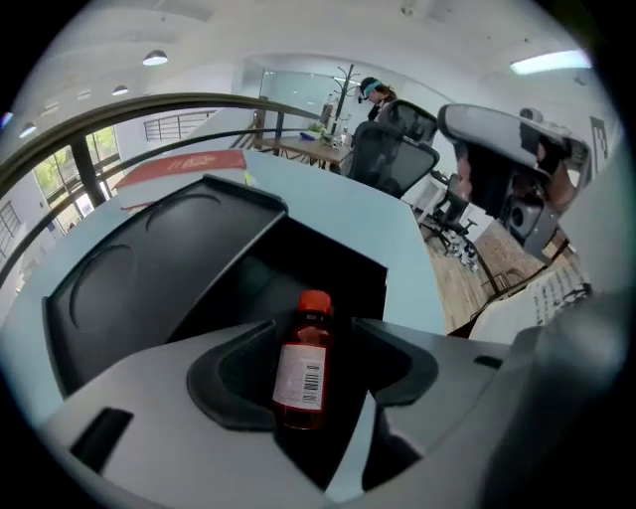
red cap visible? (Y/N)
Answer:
Y
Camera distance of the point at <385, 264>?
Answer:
0.246 meters
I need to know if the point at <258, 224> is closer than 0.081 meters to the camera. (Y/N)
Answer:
N
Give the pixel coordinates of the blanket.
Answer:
Blanket not visible
